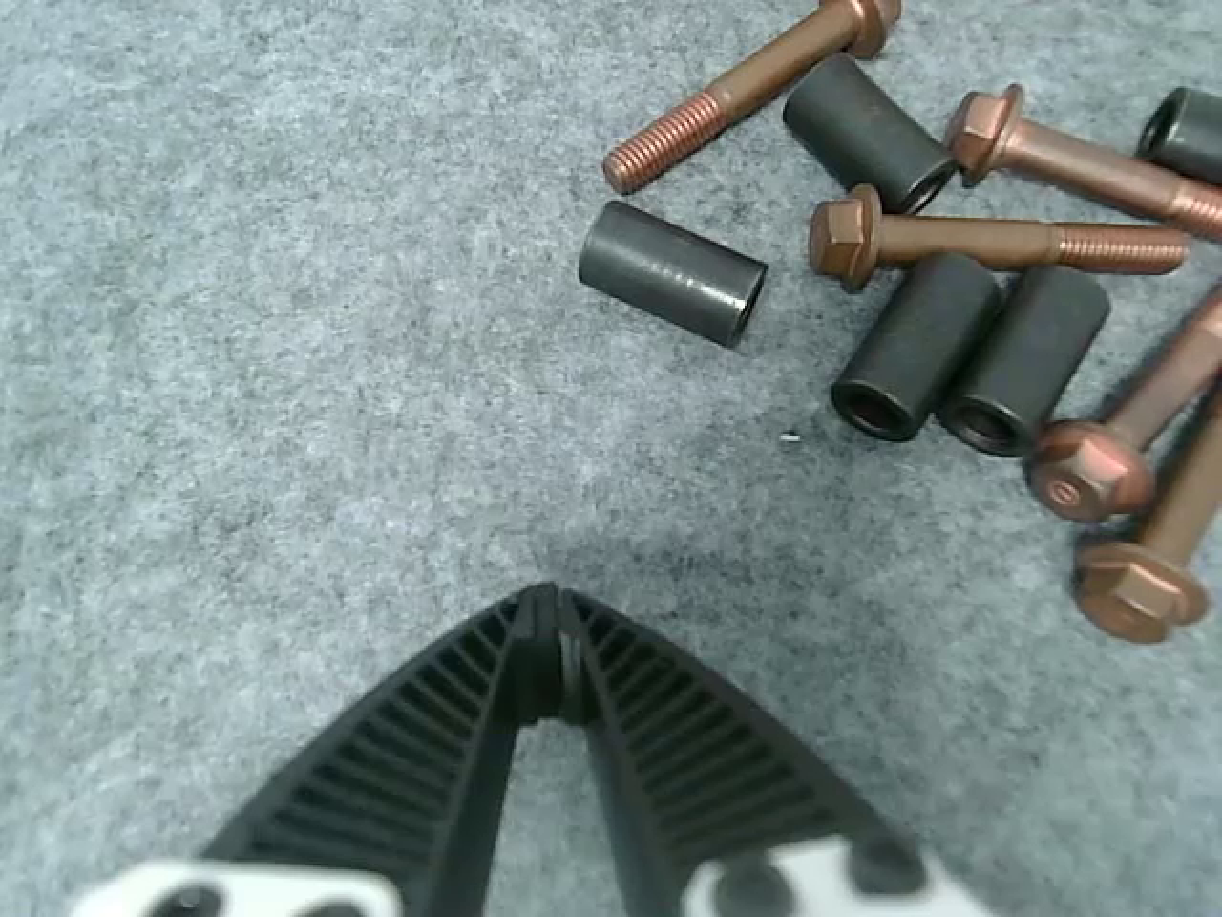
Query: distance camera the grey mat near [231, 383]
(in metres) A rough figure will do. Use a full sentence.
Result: The distance between the lens and the grey mat near [231, 383] is 0.17m.
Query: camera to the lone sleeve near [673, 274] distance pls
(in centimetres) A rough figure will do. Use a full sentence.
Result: The distance from the camera to the lone sleeve near [673, 274] is 16cm.
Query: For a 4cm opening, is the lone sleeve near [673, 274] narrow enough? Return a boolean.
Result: True
